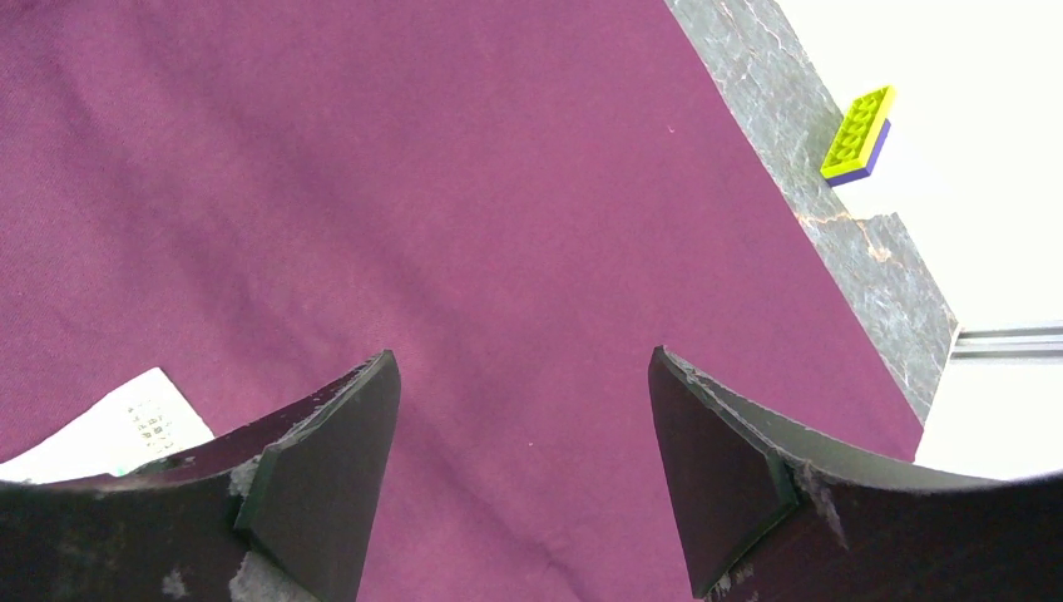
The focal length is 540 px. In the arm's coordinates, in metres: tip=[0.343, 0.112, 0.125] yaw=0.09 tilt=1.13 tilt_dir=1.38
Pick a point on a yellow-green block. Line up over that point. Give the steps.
Yellow-green block: pixel (850, 151)
Where the gripper would land: (400, 374)
Error right in the image ≈ 0.349 m
Error up in the image ≈ 0.179 m
Image right, in the arm's axes = (cos(yaw), sin(yaw)) = (cos(0.09), sin(0.09)) = (0.996, 0.090)
Image up, in the arm's axes = (-sin(yaw), cos(yaw)) = (-0.090, 0.996)
Move = error right × image right + error up × image up = 0.349 × (0.996, 0.090) + 0.179 × (-0.090, 0.996) = (0.331, 0.210) m
Target = tip + move = (0.343, 0.112) + (0.331, 0.210) = (0.674, 0.322) m
Distance to move = √(0.331² + 0.210²) = 0.392 m
Lined up before moving (within 0.02 m)? 0.392 ≥ 0.02, so no
